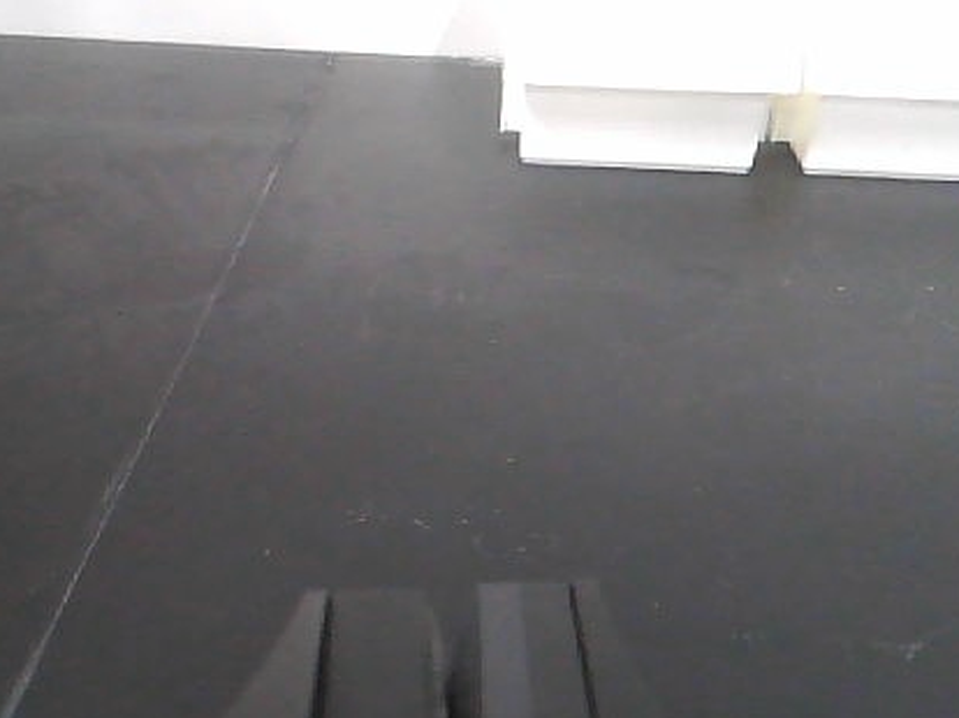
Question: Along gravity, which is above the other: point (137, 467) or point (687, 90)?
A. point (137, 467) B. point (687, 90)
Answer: B

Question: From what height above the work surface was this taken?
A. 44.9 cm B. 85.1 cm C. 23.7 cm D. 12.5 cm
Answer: C

